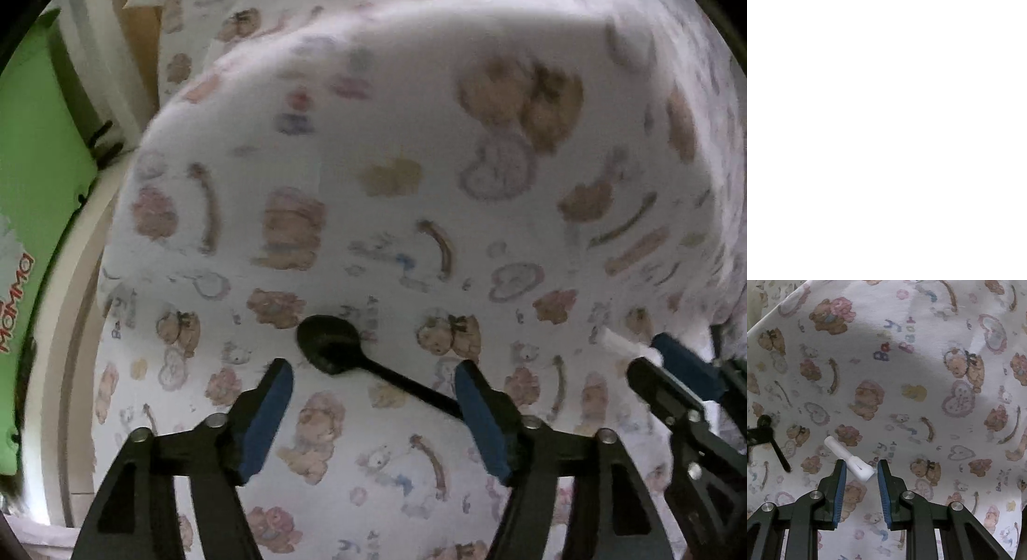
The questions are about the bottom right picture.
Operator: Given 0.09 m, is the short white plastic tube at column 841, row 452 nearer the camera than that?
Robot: nope
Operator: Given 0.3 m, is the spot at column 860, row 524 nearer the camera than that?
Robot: yep
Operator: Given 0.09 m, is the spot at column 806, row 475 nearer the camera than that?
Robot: nope
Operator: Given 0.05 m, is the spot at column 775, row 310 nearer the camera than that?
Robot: nope
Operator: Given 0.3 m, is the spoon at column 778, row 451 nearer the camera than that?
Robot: yep
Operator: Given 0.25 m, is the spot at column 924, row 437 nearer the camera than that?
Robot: yep
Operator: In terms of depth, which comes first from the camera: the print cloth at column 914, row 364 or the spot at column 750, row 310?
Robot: the print cloth at column 914, row 364
